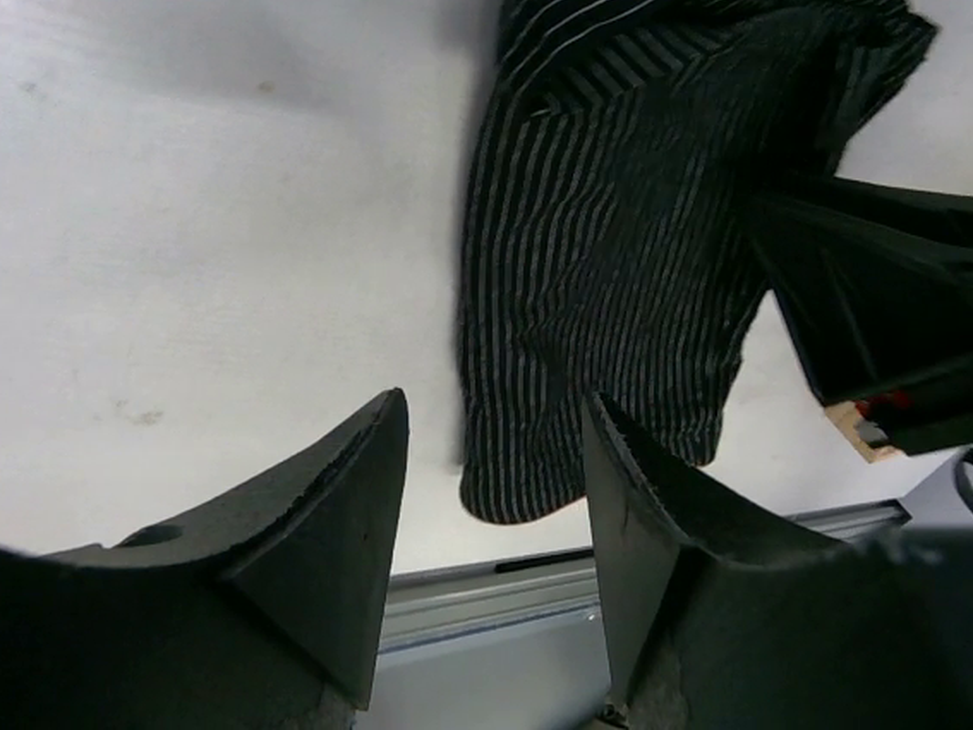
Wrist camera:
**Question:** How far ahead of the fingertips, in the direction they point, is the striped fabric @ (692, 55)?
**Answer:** 89 millimeters

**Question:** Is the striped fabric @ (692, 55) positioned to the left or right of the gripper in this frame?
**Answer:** right

